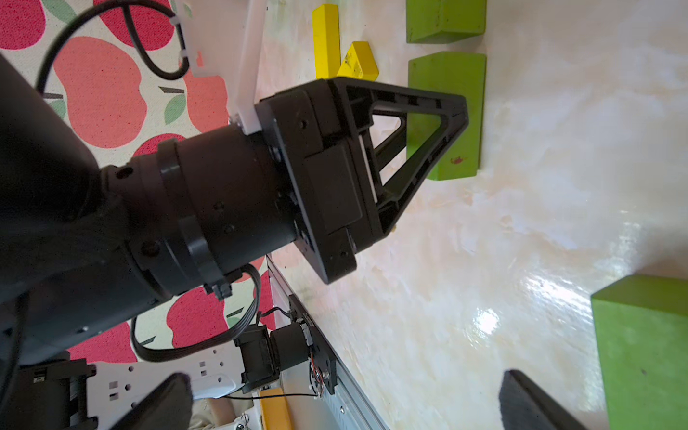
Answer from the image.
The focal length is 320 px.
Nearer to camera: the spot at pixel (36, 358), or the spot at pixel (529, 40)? the spot at pixel (36, 358)
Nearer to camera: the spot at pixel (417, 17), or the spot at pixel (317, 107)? the spot at pixel (317, 107)
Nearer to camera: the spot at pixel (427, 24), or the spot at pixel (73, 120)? the spot at pixel (427, 24)
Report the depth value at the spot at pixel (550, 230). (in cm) 15.8 cm
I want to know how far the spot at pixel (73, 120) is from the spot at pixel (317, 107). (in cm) 70.2 cm
